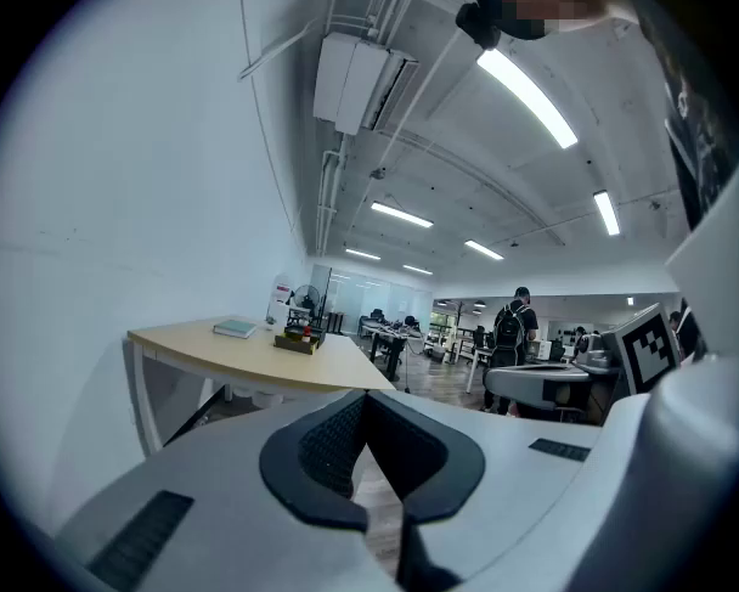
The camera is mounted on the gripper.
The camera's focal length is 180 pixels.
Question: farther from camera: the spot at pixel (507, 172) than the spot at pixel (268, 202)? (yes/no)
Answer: Yes

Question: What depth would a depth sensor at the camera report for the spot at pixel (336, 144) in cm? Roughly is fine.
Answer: 245cm

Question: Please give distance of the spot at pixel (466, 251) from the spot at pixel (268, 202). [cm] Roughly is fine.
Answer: 594cm

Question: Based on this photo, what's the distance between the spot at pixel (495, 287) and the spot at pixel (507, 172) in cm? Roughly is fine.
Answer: 359cm

